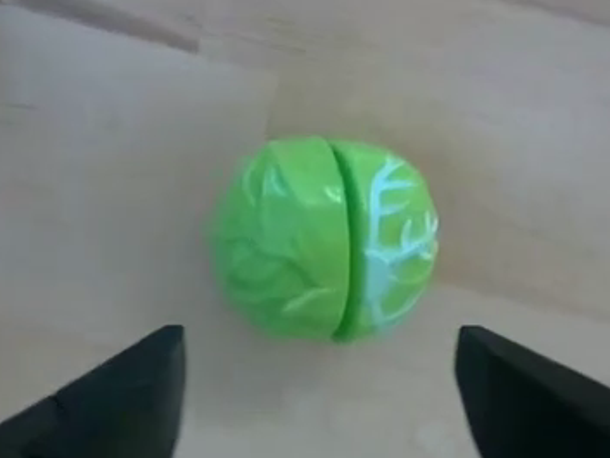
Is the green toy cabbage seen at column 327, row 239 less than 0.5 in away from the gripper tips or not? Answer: no
